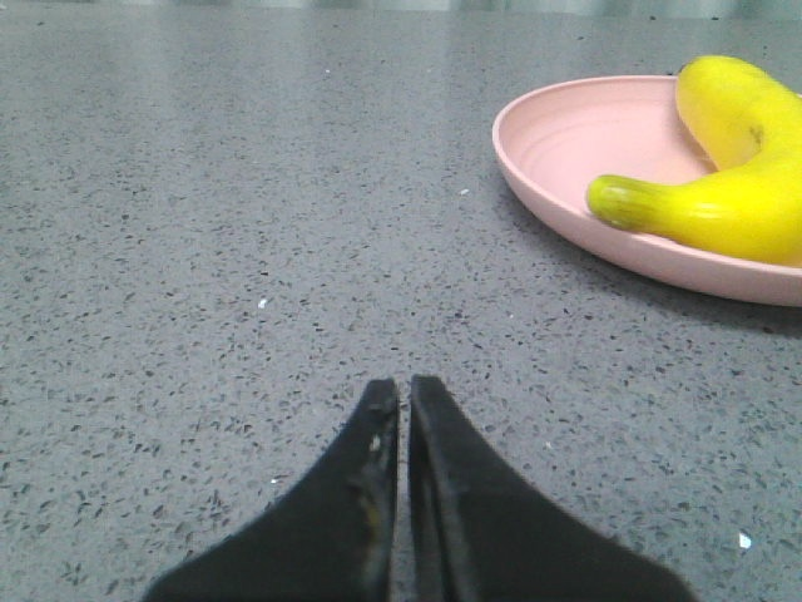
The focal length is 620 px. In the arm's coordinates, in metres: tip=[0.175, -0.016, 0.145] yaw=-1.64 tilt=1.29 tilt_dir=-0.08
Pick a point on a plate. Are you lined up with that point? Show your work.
Plate: pixel (564, 151)
Spot straight below the gripper: (385, 560)
Offset right in the picture ≈ 0.085 m
Offset up in the picture ≈ 0.215 m
Picture right, in the arm's axes = (cos(yaw), sin(yaw)) = (cos(-1.64), sin(-1.64)) = (-0.069, -0.998)
Picture up, in the arm's axes = (-sin(yaw), cos(yaw)) = (0.998, -0.069)
Move = offset right × picture right + offset up × picture up = 0.085 × (-0.069, -0.998) + 0.215 × (0.998, -0.069) = (0.209, -0.100) m
Target = tip + move = (0.175, -0.016) + (0.209, -0.100) = (0.384, -0.116) m
Distance to move = √(0.209² + (-0.100)²) = 0.232 m
Lined up (within 0.02 m)? 0.232 ≥ 0.02, so no
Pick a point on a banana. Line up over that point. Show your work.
Banana: pixel (719, 201)
Spot straight below the gripper: (385, 560)
Offset right in the picture ≈ 0.103 m
Offset up in the picture ≈ 0.102 m
Picture right, in the arm's axes = (cos(yaw), sin(yaw)) = (cos(-1.64), sin(-1.64)) = (-0.069, -0.998)
Picture up, in the arm's axes = (-sin(yaw), cos(yaw)) = (0.998, -0.069)
Move = offset right × picture right + offset up × picture up = 0.103 × (-0.069, -0.998) + 0.102 × (0.998, -0.069) = (0.095, -0.110) m
Target = tip + move = (0.175, -0.016) + (0.095, -0.110) = (0.270, -0.126) m
Distance to move = √(0.095² + (-0.110)²) = 0.145 m
Lined up already (within 0.02 m)? 0.145 ≥ 0.02, so no
